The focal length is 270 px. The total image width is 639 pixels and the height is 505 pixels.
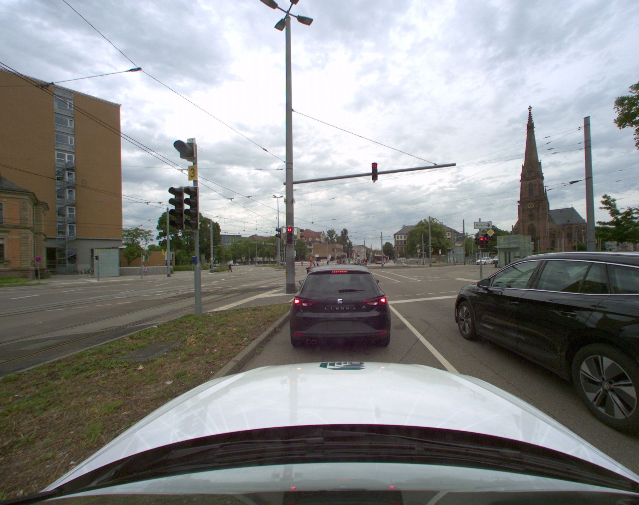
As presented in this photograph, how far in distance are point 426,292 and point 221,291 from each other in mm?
11205

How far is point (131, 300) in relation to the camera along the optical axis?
13.2 meters

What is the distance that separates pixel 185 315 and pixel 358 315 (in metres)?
5.66

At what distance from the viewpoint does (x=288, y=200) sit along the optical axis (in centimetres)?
1328

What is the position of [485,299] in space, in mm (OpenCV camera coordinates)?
(2712, 756, 4222)

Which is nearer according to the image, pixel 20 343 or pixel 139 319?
pixel 20 343

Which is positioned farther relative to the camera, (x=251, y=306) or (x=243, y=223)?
(x=243, y=223)

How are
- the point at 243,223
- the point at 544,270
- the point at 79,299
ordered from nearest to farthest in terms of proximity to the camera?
the point at 544,270, the point at 79,299, the point at 243,223

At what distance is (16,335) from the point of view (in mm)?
6961

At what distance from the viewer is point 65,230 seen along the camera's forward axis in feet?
196

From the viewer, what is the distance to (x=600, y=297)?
7.81 feet

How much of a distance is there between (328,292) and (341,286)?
25cm

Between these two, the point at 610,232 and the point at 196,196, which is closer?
the point at 196,196

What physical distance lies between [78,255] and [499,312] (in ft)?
255

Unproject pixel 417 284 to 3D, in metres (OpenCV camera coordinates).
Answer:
(6.34, 2.06, 17.04)

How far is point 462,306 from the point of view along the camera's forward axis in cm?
514

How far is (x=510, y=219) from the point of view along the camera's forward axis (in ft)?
97.6

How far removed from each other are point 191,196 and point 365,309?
218 inches

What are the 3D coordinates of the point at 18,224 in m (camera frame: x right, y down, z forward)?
(-36.42, -3.34, 35.99)

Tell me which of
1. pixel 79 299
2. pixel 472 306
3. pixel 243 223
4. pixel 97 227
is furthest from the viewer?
pixel 97 227

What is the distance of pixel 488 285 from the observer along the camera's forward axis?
4413 millimetres

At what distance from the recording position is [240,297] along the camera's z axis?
12.8 metres

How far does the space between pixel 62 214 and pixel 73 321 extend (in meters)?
67.4
